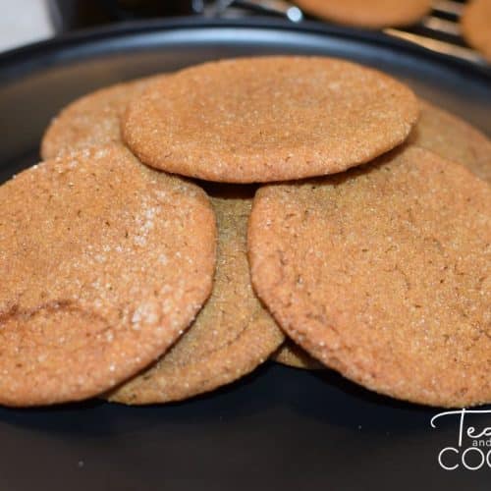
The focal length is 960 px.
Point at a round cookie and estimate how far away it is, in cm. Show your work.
Pixel: (269, 118)
Edge pixels: (125, 127), (416, 109)
Size in the image = sqrt((416 - 125)**2 + (127 - 109)**2) = 292 px
Actual size ~ 7.5 cm
Depth = focal length * actual size / size in the image = 960 * 7.5 / 292 = 24.7 cm
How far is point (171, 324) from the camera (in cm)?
22.0
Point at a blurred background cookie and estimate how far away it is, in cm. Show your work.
Pixel: (91, 119)
Edge pixels: (40, 152), (163, 75)
Size in the image = sqrt((163 - 40)**2 + (152 - 75)**2) = 145 px
Actual size ~ 4.3 cm
Depth = focal length * actual size / size in the image = 960 * 4.3 / 145 = 28.5 cm
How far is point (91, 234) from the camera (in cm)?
23.8
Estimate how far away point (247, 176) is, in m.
0.229
